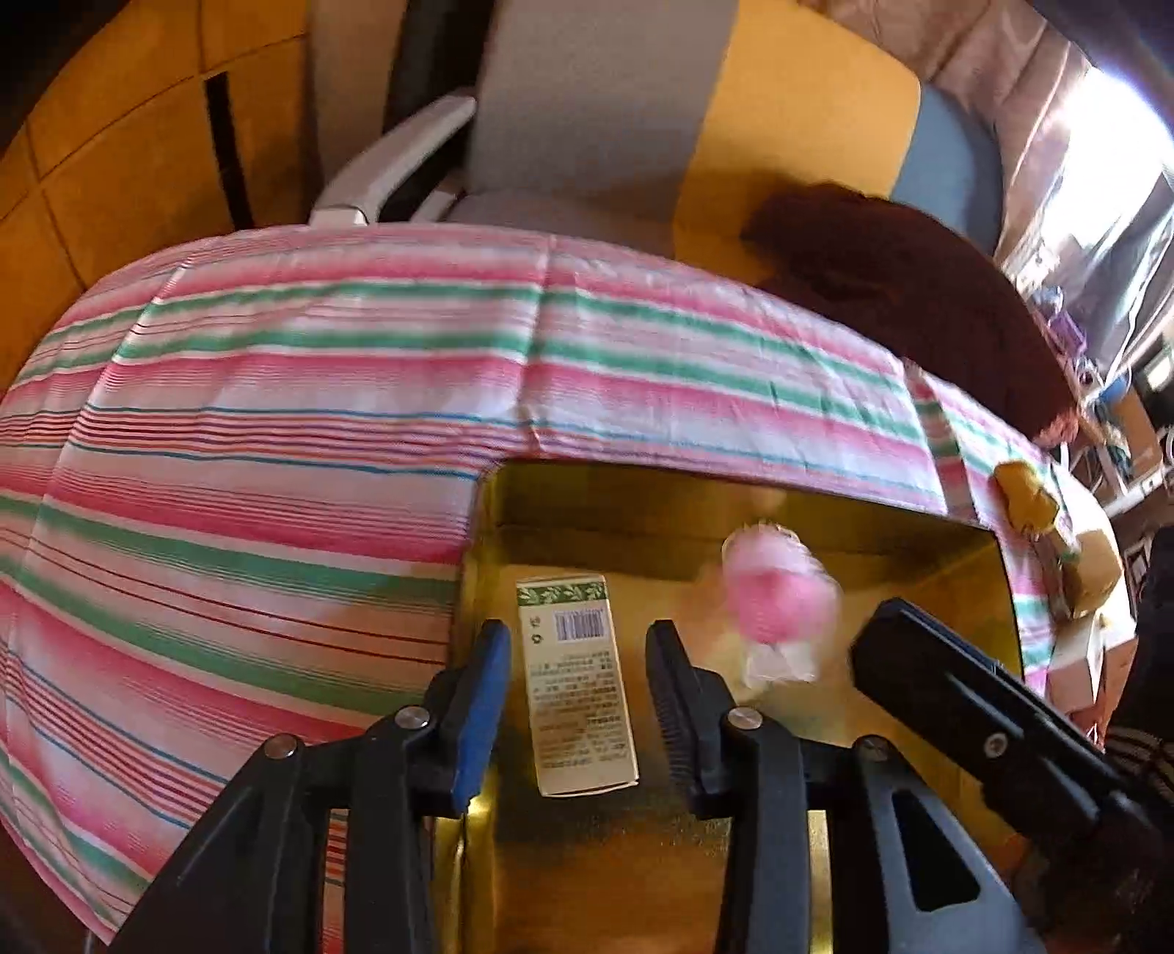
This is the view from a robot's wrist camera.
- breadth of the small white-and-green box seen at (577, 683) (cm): 3
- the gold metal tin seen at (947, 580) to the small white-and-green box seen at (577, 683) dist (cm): 24
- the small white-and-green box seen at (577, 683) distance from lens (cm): 13
